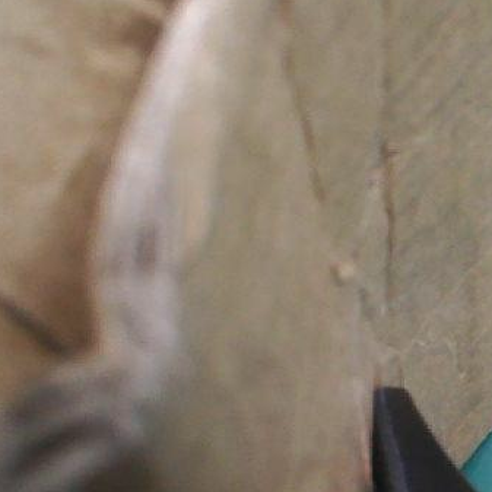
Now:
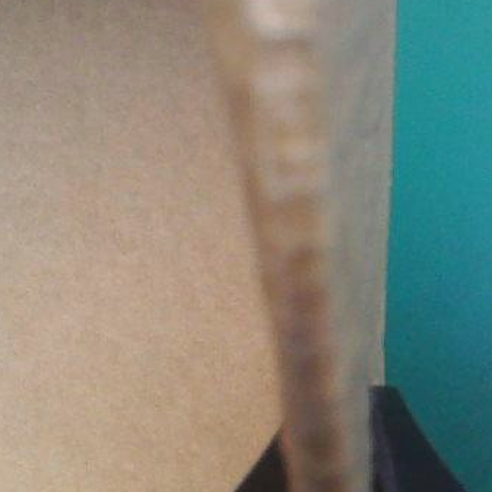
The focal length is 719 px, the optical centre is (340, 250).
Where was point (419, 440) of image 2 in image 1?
on the gripper
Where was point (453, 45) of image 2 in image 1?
out of view
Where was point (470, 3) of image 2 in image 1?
out of view
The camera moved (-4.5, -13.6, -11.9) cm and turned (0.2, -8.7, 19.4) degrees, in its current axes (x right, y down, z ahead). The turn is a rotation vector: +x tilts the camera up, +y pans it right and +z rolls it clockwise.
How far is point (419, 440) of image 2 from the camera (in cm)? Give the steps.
Match in image 1: it moves with the camera, so can't triangulate
Depth ≈ 9.7 cm
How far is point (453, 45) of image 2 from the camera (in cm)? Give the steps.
Match in image 1: out of view, so can't triangulate
Depth ≈ 43.9 cm
